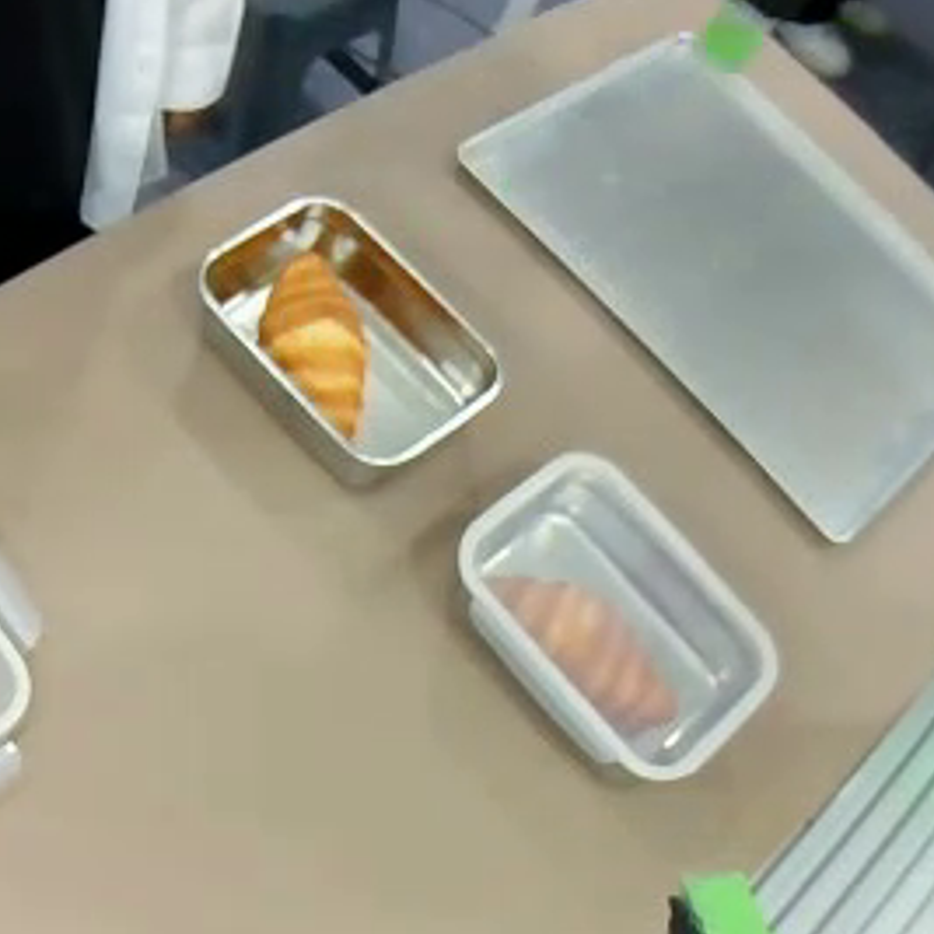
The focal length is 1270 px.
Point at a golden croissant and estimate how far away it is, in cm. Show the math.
Position in the image: (309, 323)
Opposite edges: (287, 377), (358, 320)
Size in pixels = sqrt((358 - 287)**2 + (377 - 320)**2) = 91 px
Physical size ~ 5.8 cm
Distance = focal length * physical size / size in pixels = 1270 * 5.8 / 91 = 80.9 cm
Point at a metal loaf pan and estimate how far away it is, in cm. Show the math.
Position in the image: (435, 372)
Opposite edges: (246, 230), (440, 442)
Size in pixels = sqrt((440 - 246)**2 + (442 - 230)**2) = 287 px
Physical size ~ 18.7 cm
Distance = focal length * physical size / size in pixels = 1270 * 18.7 / 287 = 82.7 cm
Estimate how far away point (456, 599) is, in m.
0.776
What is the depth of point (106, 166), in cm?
82.4
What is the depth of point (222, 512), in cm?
77.0
